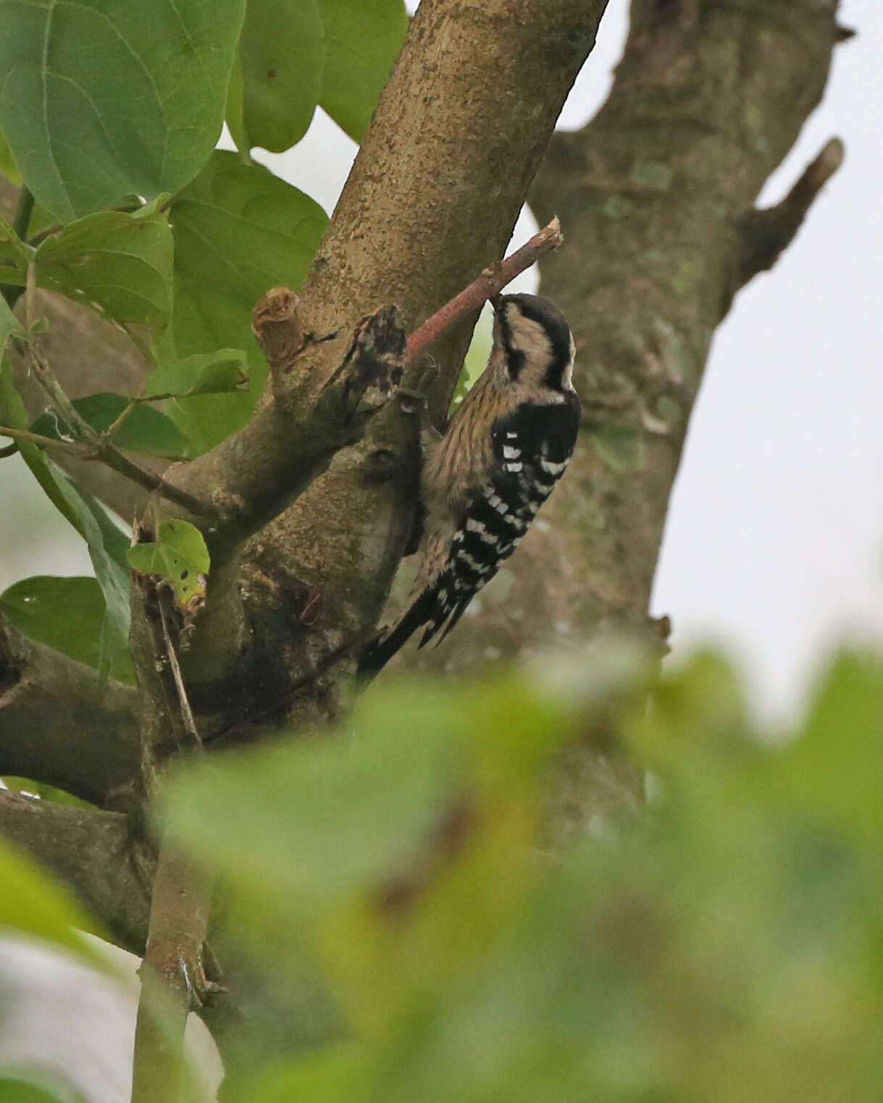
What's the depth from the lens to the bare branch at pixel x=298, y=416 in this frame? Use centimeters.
62.9 centimeters.
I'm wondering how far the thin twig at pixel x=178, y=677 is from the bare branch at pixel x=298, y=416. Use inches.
3.9 inches.
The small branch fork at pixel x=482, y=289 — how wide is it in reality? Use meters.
0.008 meters.
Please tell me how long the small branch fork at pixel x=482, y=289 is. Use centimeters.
6.5 centimeters.
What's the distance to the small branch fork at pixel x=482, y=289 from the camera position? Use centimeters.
69.7 centimeters.
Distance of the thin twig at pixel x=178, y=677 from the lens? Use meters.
0.669 meters.
